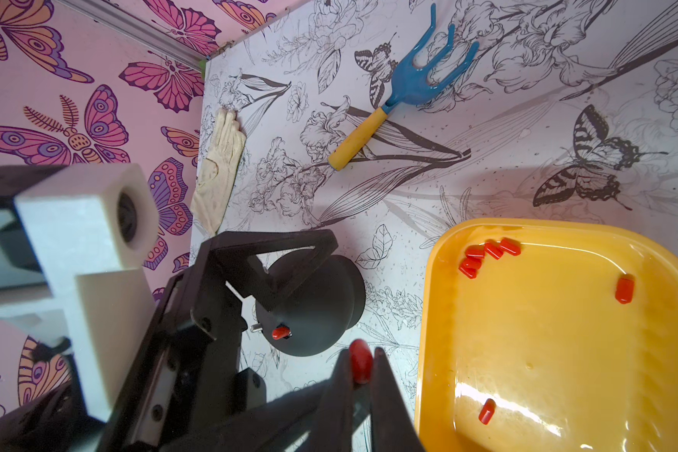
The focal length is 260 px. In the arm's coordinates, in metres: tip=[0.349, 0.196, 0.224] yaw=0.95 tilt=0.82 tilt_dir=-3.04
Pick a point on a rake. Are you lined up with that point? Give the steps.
Rake: pixel (414, 82)
Going straight down, the gripper lands at: (482, 291)
Offset right in the image ≈ -0.064 m
Offset up in the image ≈ 0.229 m
Image right, in the arm's axes = (cos(yaw), sin(yaw)) = (cos(0.95), sin(0.95)) = (0.582, 0.813)
Image up, in the arm's axes = (-sin(yaw), cos(yaw)) = (-0.813, 0.582)
Move = offset right * image right + offset up * image up = -0.064 * (0.582, 0.813) + 0.229 * (-0.813, 0.582) = (-0.223, 0.081) m
Target = tip + move = (0.349, 0.196) + (-0.223, 0.081) = (0.126, 0.277) m
Distance to move = sqrt((-0.223)^2 + 0.081^2) = 0.237 m
Lined up (within 0.02 m)? 0.237 >= 0.02, so no
